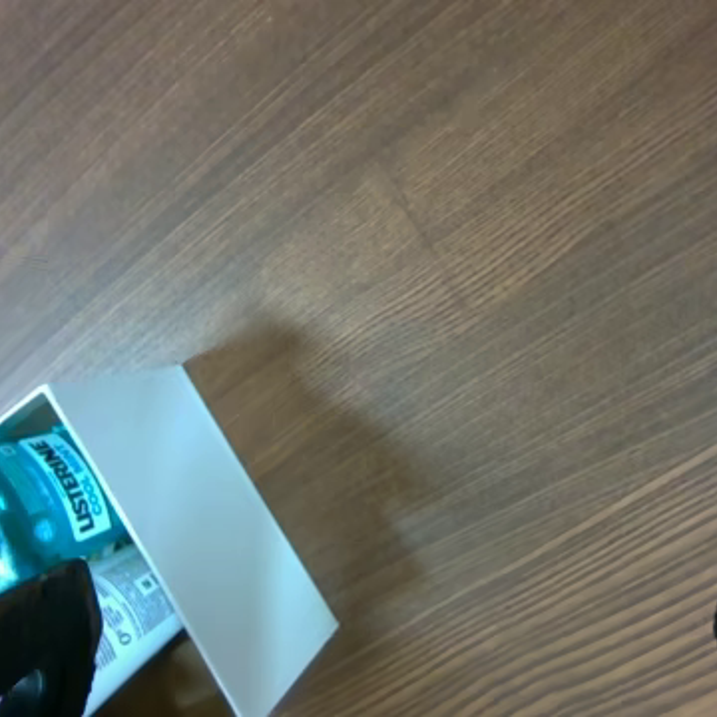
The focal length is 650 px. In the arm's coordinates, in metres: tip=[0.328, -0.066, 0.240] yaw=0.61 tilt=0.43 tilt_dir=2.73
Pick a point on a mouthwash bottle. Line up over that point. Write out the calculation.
Mouthwash bottle: pixel (2, 506)
Where the gripper would land: (538, 395)
Gap right in the image ≈ -0.215 m
Gap up in the image ≈ -0.042 m
Image right, in the arm's axes = (cos(yaw), sin(yaw)) = (cos(0.61), sin(0.61)) = (0.820, 0.573)
Image up, in the arm's axes = (-sin(yaw), cos(yaw)) = (-0.573, 0.820)
Move = gap right × image right + gap up × image up = -0.215 × (0.820, 0.573) + (-0.042) × (-0.573, 0.820) = (-0.152, -0.158) m
New position = tip + move = (0.328, -0.066) + (-0.152, -0.158) = (0.176, -0.224) m
Length of the move = √((-0.152)² + (-0.158)²) = 0.219 m
Lined up already (within 0.02 m)? 0.219 ≥ 0.02, so no
